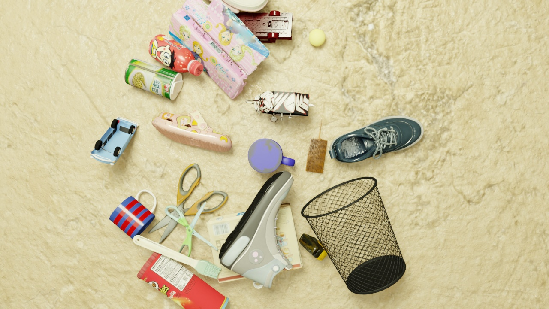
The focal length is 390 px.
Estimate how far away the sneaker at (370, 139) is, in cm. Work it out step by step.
Edges: (330, 156), (421, 125)
Actual size across the line of sight ~ 22.7 cm
Size in the image = sqrt((421 - 330)**2 + (156 - 125)**2) = 96 px
Depth = focal length * actual size / size in the image = 390 * 22.7 / 96 = 92.2 cm
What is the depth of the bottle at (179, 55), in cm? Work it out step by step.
Edges: (151, 40), (200, 74)
Actual size across the line of sight ~ 14.1 cm
Size in the image = sqrt((200 - 151)**2 + (74 - 40)**2) = 60 px
Depth = focal length * actual size / size in the image = 390 * 14.1 / 60 = 91.7 cm
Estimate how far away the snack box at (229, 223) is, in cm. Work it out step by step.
Edges: (211, 251), (296, 234)
Actual size across the line of sight ~ 21.0 cm
Size in the image = sqrt((296 - 211)**2 + (251 - 234)**2) = 87 px
Depth = focal length * actual size / size in the image = 390 * 21.0 / 87 = 94.1 cm
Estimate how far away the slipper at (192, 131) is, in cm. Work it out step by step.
Edges: (151, 121), (231, 141)
Actual size across the line of sight ~ 19.8 cm
Size in the image = sqrt((231 - 151)**2 + (141 - 121)**2) = 82 px
Depth = focal length * actual size / size in the image = 390 * 19.8 / 82 = 94.2 cm
